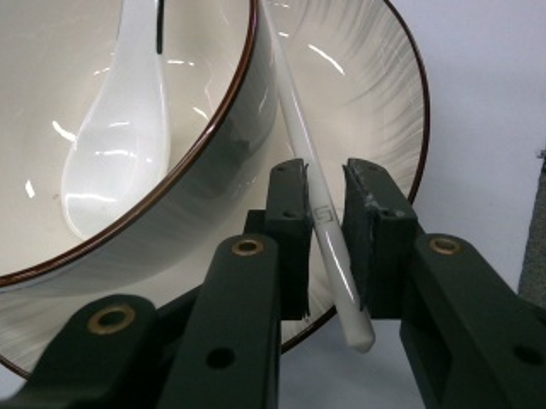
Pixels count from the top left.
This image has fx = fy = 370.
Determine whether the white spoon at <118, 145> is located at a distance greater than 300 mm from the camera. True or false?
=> false
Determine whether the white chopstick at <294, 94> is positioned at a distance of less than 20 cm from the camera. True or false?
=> true
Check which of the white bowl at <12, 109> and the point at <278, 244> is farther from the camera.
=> white bowl at <12, 109>
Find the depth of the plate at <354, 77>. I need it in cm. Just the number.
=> 14.4
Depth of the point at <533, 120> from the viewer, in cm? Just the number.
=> 13.2
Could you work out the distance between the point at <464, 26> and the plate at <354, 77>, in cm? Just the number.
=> 5.9
